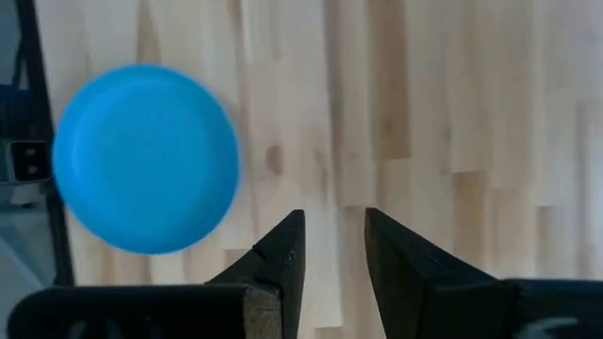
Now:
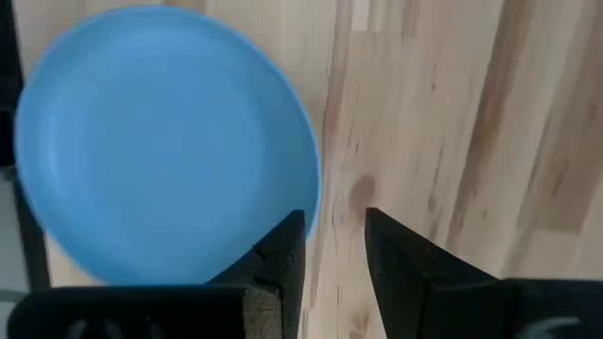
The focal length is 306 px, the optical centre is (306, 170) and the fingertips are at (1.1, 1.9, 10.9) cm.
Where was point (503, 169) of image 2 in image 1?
[353, 127]
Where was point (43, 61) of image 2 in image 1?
[70, 105]
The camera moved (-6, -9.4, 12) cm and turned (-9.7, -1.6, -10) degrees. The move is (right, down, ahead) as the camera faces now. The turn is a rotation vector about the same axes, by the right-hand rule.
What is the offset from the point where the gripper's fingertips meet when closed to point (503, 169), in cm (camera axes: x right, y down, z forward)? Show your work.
Same point in image 1: (353, 127)
Lens distortion: small
Without the rotation = (353, 127) rotated by (9.7, 1.6, 10) degrees = (375, 82)
Shift in x = 375 - 503 = -128 px
Pixels from centre = 375 - 306 = 69 px
Depth = (focal length * move right - pixels from centre * move ahead) / shift = (306 * (-6) - 69 * 12) / (-128) = (-1836 - 828) / (-128) = -2664 / (-128) = 20.8 cm
Right of the camera ≈ 13.5 cm
Down from the camera ≈ 0.0 cm
From the fingertips = (right, down, depth) - fingertips = (13.5, 0.0, 20.8) - (1.1, 1.9, 10.9) = (12.4, -1.9, 9.9) cm
If I closed now, would that point be between the fingertips? no
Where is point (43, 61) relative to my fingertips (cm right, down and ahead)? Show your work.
Same point in image 1: (70, 105)
Lens distortion: small
Without the rotation = (70, 105) rotated by (9.7, 1.6, 10) degrees = (89, 8)
Shift in y = 8 - 61 = -53 px
Pixels from centre = 8 - 170 = -162 px
Depth = (focal length * move down - pixels from centre * move ahead) / shift = (306 * (-9.4) - (-162) * 12) / (-53) = (-2876.4 - (-1944)) / (-53) = -932.4 / (-53) = 17.6 cm
Right of the camera ≈ -15.3 cm
Down from the camera ≈ -6.4 cm
From the fingertips = (right, down, depth) - fingertips = (-15.3, -6.4, 17.6) - (1.1, 1.9, 10.9) = (-16.4, -8.3, 6.7) cm
If I closed now, would that point be between the fingertips? no
